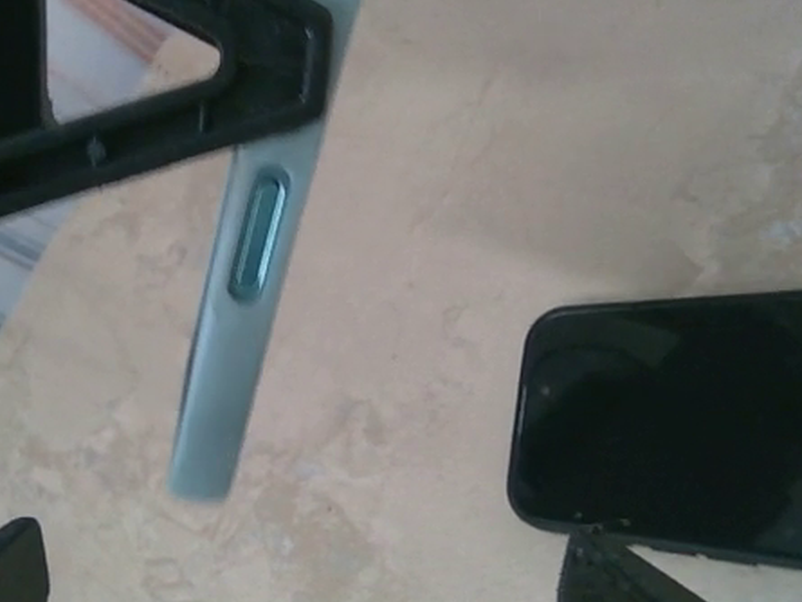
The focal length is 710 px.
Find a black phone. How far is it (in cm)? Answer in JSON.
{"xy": [701, 424], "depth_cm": 19.9}
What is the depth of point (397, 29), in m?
0.381
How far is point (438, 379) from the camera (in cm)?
27.6
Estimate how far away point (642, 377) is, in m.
0.216
